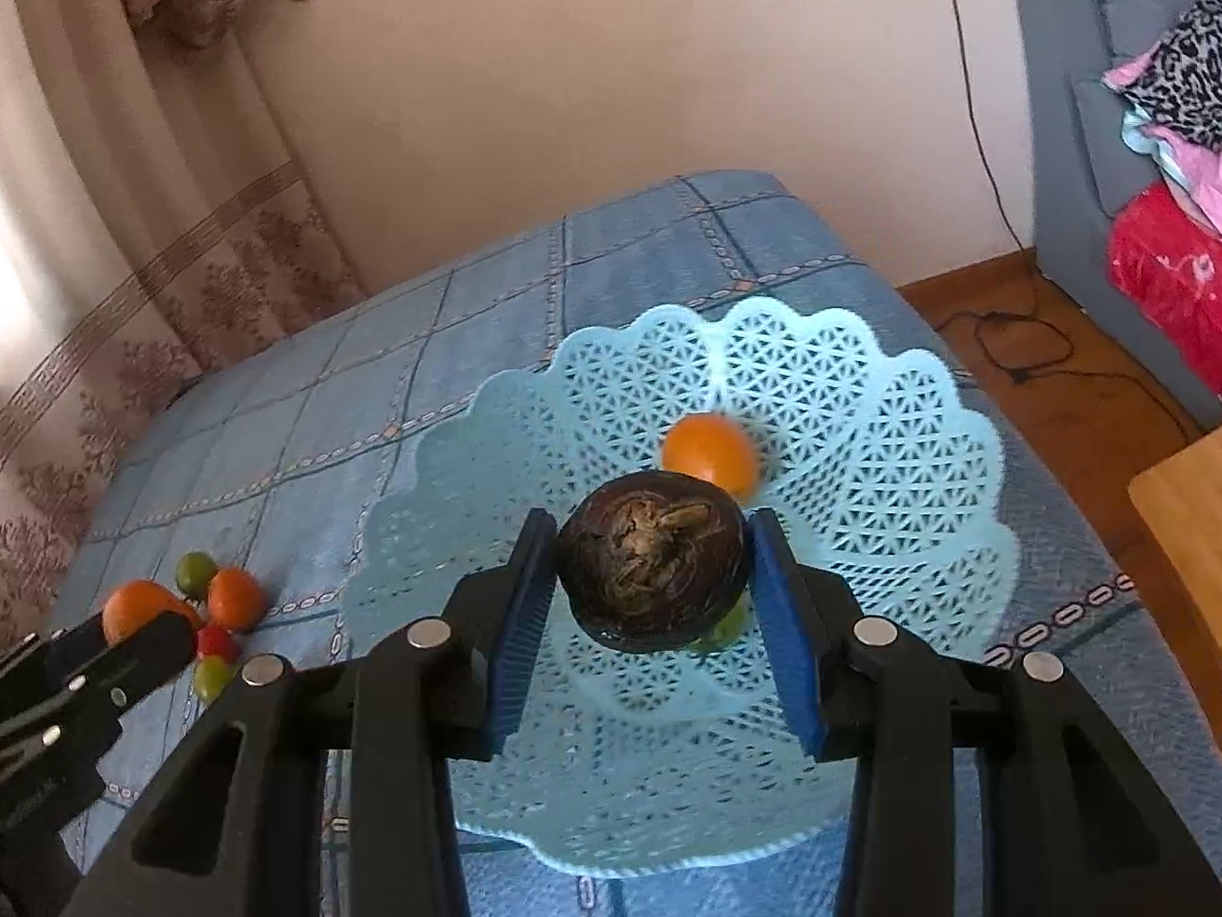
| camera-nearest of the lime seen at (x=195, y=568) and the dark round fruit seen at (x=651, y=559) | the dark round fruit |
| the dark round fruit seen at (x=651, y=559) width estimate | 39 millimeters |
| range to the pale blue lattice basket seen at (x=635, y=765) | 147 millimeters |
